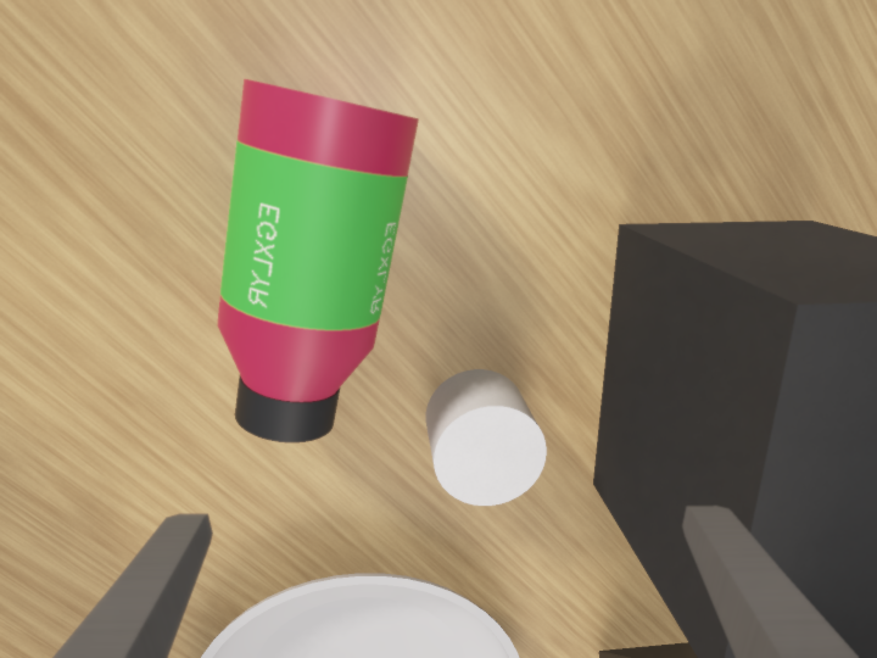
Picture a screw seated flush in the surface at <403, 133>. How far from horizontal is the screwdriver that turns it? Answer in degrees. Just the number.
33

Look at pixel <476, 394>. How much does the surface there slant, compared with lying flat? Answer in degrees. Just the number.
90

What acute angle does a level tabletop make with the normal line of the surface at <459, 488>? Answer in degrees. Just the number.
90

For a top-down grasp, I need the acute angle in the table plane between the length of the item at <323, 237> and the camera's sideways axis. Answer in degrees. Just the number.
78

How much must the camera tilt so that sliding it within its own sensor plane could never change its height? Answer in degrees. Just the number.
21

